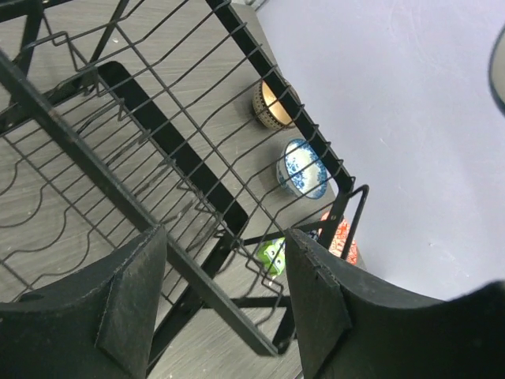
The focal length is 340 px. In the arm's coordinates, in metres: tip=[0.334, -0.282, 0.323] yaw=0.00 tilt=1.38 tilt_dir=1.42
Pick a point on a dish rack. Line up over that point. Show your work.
Dish rack: pixel (122, 149)
Going straight down, the gripper lands at: (53, 305)
Error right in the image ≈ 0.044 m
Error up in the image ≈ 0.210 m
Image right, in the arm's axes = (cos(yaw), sin(yaw)) = (cos(0.00), sin(0.00)) = (1.000, 0.000)
Image up, in the arm's axes = (-sin(yaw), cos(yaw)) = (0.000, 1.000)
Move = error right × image right + error up × image up = 0.044 × (1.000, 0.000) + 0.210 × (0.000, 1.000) = (0.044, 0.210) m
New position = tip + move = (0.334, -0.282) + (0.044, 0.210) = (0.378, -0.072) m
Length of the move = √(0.044² + 0.210²) = 0.215 m
Already lined up (within 0.02 m)? 0.215 ≥ 0.02, so no
